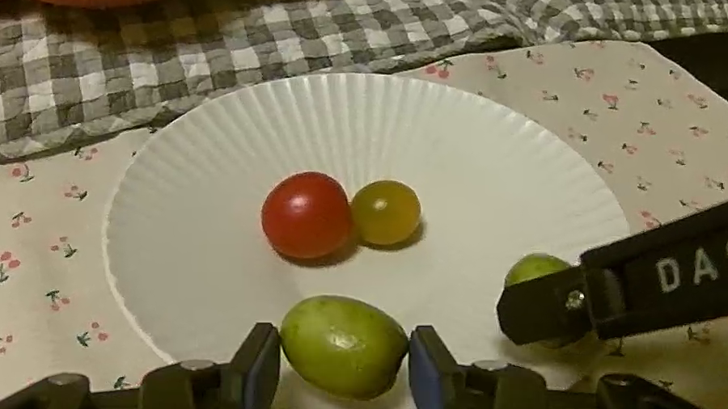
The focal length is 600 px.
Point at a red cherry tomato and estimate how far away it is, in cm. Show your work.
Location: (306, 213)
Opposite edges: (261, 226), (349, 206)
Size in the image = √((349 - 261)² + (226 - 206)²) = 90 px
Physical size ≈ 3.8 cm
Distance from the camera = focal length × physical size / size in the image = 600 × 3.8 / 90 = 25.3 cm
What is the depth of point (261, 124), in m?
0.30
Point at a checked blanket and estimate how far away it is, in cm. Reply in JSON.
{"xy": [30, 58], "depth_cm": 31.3}
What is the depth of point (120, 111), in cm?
32.2
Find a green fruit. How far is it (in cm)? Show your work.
Location: (343, 347)
Opposite edges: (285, 317), (397, 373)
Size in the image = √((397 - 285)² + (373 - 317)²) = 125 px
Physical size ≈ 3.3 cm
Distance from the camera = focal length × physical size / size in the image = 600 × 3.3 / 125 = 15.8 cm
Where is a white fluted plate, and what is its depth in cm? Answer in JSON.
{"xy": [208, 155], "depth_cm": 27.5}
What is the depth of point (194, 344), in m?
0.18
